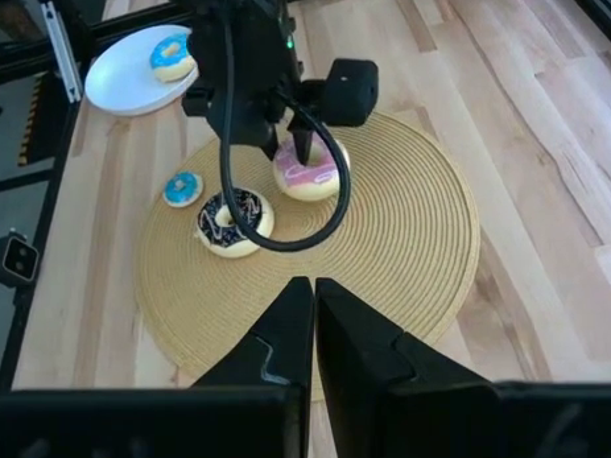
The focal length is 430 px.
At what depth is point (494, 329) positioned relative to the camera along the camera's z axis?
0.377 m

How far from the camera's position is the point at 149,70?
65.4 centimetres

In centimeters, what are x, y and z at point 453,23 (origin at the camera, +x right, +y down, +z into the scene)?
(20.3, -28.4, 59.8)

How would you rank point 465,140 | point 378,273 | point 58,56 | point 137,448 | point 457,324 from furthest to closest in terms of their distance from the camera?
point 58,56 → point 465,140 → point 378,273 → point 457,324 → point 137,448

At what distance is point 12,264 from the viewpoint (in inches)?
18.00

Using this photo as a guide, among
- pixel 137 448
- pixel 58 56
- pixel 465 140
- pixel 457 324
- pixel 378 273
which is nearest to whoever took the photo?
pixel 137 448

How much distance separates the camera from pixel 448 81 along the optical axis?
54.1 cm

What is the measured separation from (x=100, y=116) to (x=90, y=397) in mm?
694

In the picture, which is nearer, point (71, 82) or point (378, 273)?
point (378, 273)

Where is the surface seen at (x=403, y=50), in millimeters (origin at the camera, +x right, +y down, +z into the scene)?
(131, -241, 586)

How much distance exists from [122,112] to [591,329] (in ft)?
2.025

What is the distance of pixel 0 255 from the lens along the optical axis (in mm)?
451

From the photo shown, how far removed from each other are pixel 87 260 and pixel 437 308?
392 millimetres

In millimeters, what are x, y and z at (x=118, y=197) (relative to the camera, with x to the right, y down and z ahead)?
(-242, -41, 539)

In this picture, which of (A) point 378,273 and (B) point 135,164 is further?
(B) point 135,164

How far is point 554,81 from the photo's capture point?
20.10 inches

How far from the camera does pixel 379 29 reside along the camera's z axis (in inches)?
24.39

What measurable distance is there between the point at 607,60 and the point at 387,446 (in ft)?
1.991

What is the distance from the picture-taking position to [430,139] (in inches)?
19.46

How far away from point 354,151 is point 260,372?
462mm

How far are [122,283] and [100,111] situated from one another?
31.7cm

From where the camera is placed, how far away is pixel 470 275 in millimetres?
403

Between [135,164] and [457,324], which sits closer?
[457,324]
